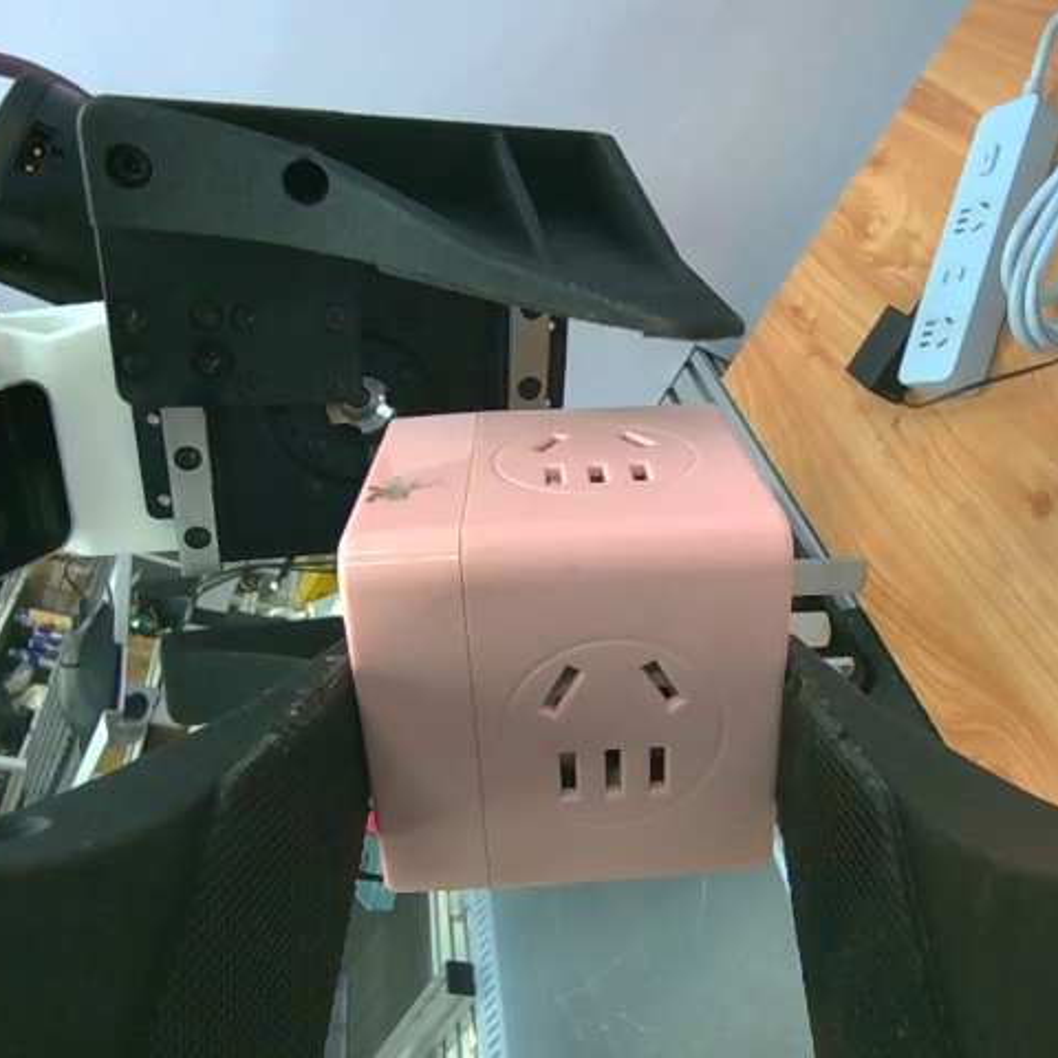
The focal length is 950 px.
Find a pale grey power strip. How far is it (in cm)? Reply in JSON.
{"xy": [1019, 131], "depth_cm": 52.6}
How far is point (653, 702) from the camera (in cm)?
13.0
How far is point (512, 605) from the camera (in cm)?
12.2
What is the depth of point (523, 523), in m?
0.123
